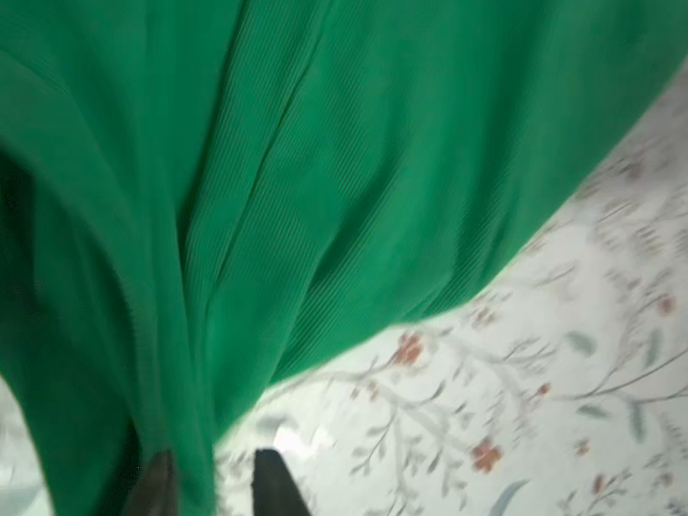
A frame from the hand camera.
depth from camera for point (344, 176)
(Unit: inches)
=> From the lens, point (344, 176) is about 7 inches away.
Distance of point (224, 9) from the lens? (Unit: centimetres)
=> Relative to the camera, point (224, 9) sits at a depth of 15 centimetres.
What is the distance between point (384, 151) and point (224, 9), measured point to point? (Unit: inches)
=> The distance from point (384, 151) to point (224, 9) is 3 inches.
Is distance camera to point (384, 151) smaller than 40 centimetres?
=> yes
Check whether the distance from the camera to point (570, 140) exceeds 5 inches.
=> yes
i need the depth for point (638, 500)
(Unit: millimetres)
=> Seen from the camera, point (638, 500) lies at a depth of 301 millimetres.
